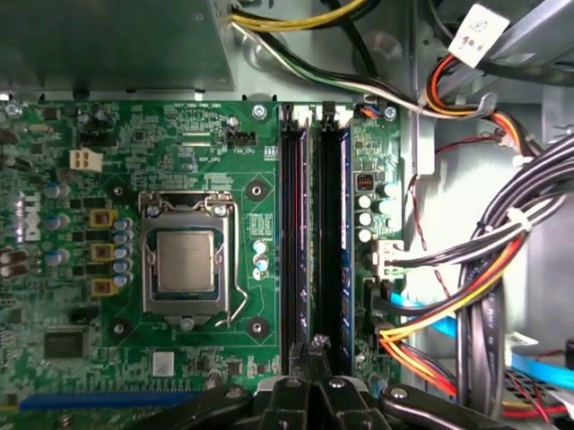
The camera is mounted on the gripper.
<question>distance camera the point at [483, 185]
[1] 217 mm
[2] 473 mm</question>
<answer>1</answer>
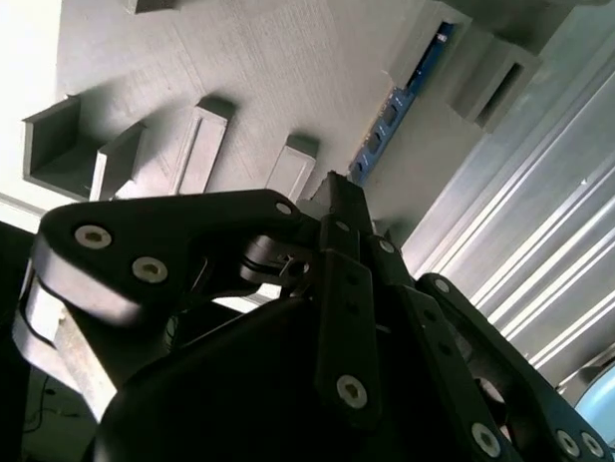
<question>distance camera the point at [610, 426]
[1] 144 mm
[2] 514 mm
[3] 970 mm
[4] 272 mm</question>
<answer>4</answer>
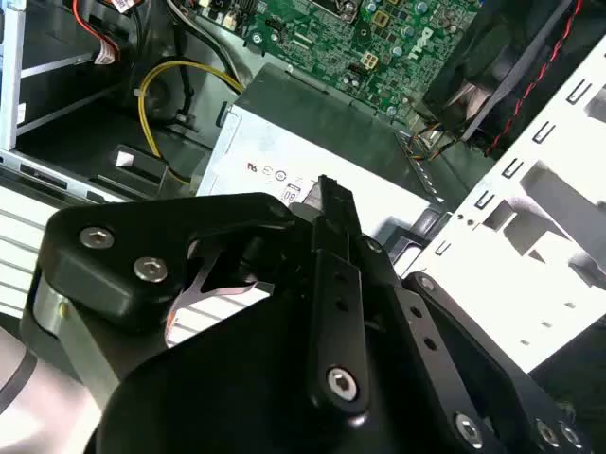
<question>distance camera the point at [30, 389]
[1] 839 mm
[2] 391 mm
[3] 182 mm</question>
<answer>2</answer>
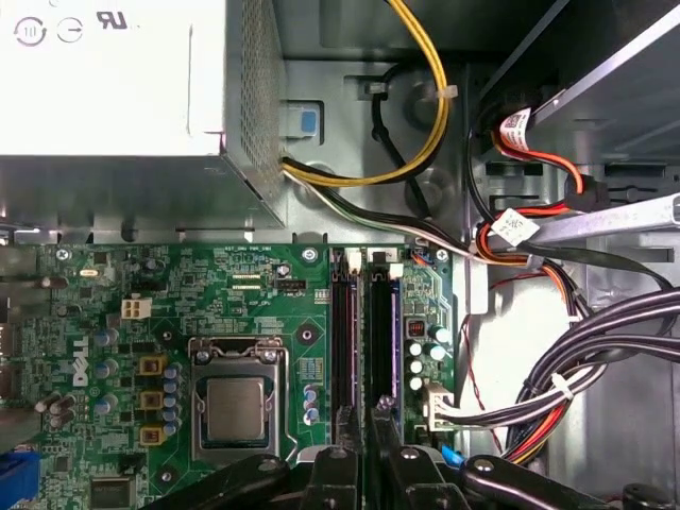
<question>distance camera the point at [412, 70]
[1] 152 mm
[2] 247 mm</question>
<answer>2</answer>
